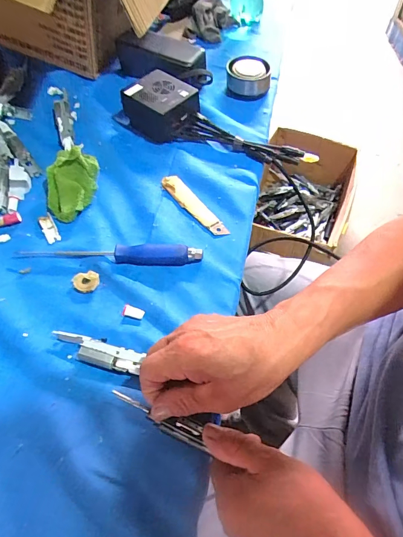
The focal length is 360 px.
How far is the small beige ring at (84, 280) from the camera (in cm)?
36.5
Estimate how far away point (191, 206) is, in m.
0.426
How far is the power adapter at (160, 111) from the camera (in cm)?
48.5
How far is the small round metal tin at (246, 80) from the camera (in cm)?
54.7
